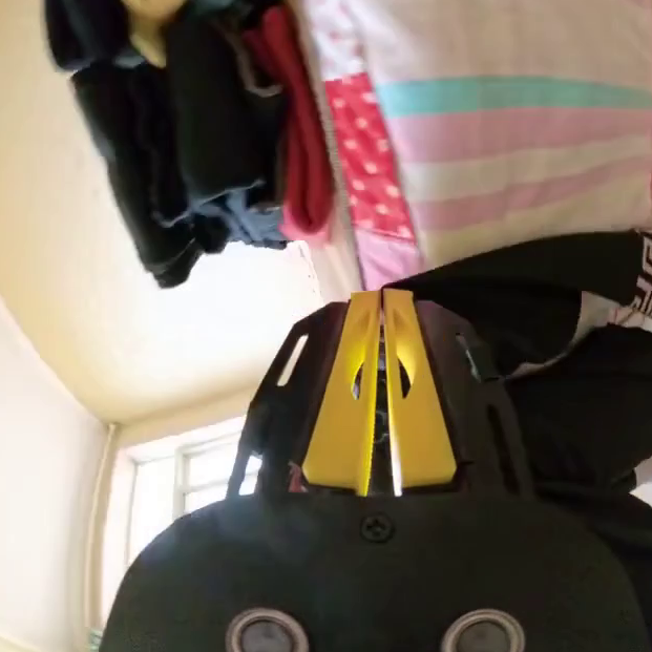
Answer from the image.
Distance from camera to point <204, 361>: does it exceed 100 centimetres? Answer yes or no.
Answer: yes
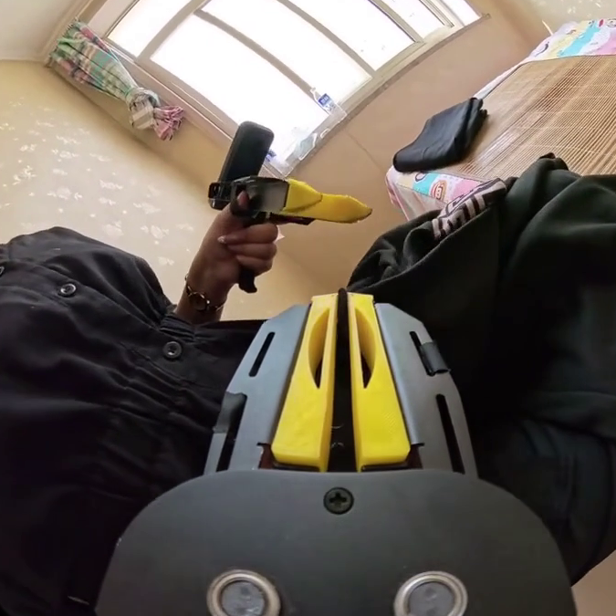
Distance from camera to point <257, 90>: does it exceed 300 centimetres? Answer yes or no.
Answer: no
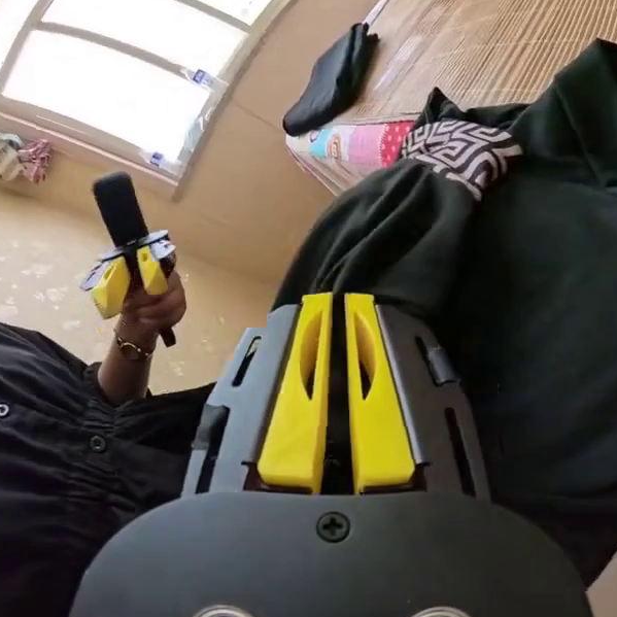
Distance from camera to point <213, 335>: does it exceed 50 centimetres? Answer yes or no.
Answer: yes
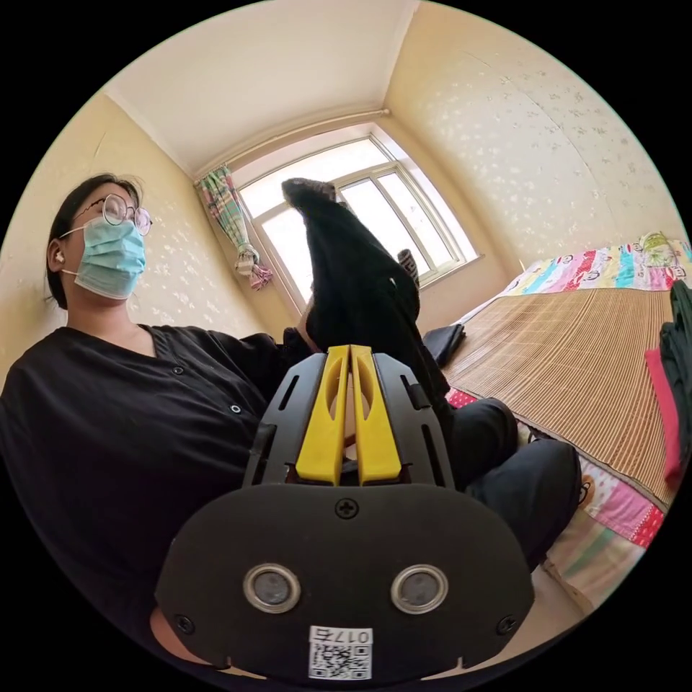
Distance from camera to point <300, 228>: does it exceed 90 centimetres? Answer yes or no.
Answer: yes
